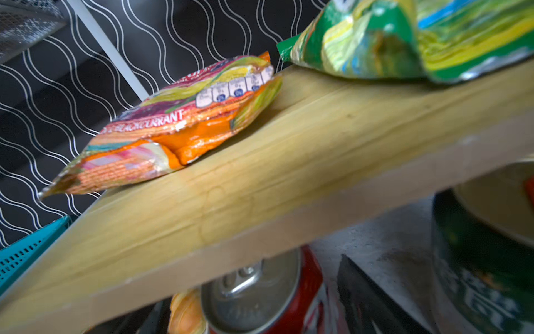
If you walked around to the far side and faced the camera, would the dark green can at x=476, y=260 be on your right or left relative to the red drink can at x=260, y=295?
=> Left
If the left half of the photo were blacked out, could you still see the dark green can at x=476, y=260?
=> Yes
